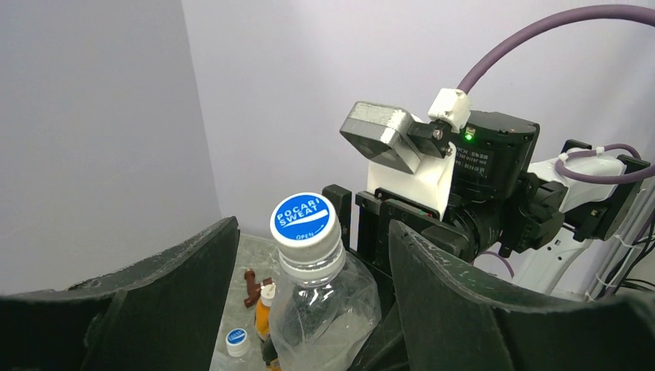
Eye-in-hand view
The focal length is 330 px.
Suppose someone stood far beyond both objects, looking straight back toward the camera. Which would be nearer to them, the cap at (237,343) or the bottle at (324,317)?
A) the cap B) the bottle
A
If the bottle at (324,317) were put where the cap at (237,343) is and the cap at (237,343) where the bottle at (324,317) is, would the cap at (237,343) be moving away from the camera?
A) no B) yes
A
